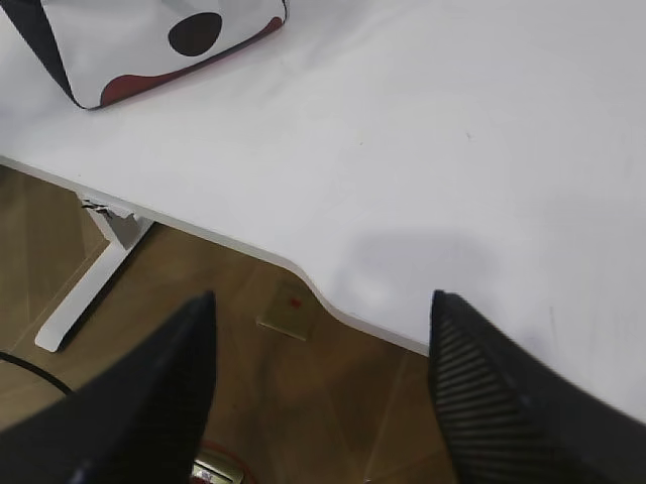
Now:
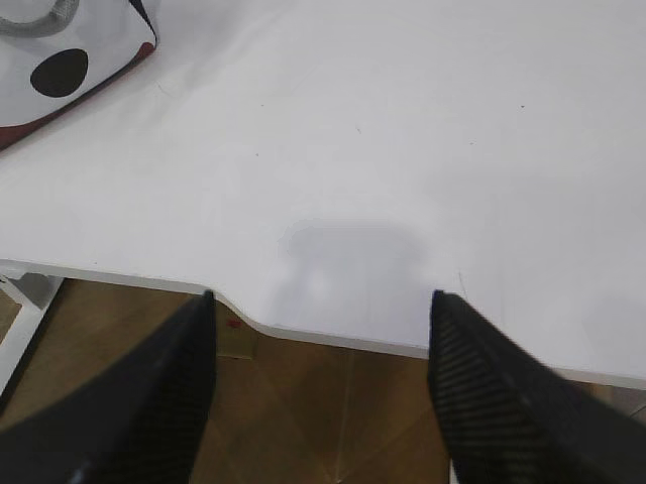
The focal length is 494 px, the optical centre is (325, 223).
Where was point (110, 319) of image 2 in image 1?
[184, 272]
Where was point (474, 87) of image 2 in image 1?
[604, 113]
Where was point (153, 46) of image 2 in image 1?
[282, 22]
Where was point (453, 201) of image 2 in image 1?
[558, 228]
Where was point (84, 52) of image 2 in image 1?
[219, 17]
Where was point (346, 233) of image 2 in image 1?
[437, 238]
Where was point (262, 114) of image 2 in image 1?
[374, 104]
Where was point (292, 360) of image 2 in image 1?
[343, 351]
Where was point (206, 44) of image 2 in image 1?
[332, 27]
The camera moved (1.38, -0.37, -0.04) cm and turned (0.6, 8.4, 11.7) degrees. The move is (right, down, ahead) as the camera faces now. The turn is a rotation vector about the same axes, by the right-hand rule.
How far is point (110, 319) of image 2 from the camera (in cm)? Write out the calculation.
Match in image 1: (184, 272)
Lens distortion: small
Corrected for the turn = (184, 272) rotated by (-0.6, -8.4, -11.7) degrees = (116, 317)
Disparity in x = 116 - 110 = 6 px, too small to triangulate
Depth by eye: about 122.9 cm
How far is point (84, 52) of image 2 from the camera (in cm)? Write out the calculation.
Match in image 1: (219, 17)
Lens distortion: small
Corrected for the turn = (219, 17) rotated by (-0.6, -8.4, -11.7) degrees = (99, 47)
Disparity in x = 99 - 84 = 15 px
Pixels from centre = 99 - 325 = -226 px
Depth = (focal length * move right - pixels from centre * move ahead) / disparity = (494 * 1.38 - (-226) * (-0.04)) / 15 = (681.72 - 9.04) / 15 = 672.68 / 15 = 44.8 cm
